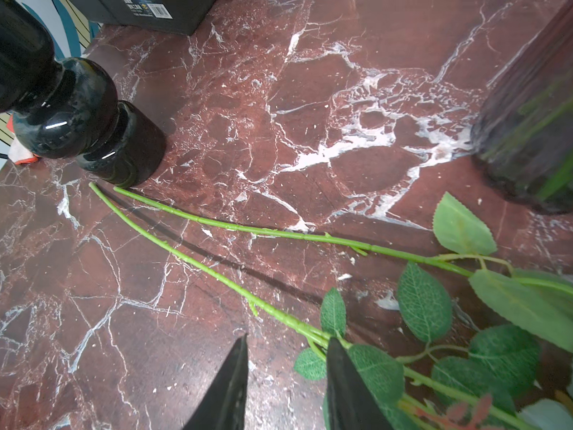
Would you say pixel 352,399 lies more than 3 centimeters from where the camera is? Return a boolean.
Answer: true
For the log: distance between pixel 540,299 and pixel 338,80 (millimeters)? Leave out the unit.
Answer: 240
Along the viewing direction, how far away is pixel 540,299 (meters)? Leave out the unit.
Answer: 0.139
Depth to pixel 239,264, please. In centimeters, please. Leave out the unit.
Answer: 23.1
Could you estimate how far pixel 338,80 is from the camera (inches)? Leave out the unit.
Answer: 10.4
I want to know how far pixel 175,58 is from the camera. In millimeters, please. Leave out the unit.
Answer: 374
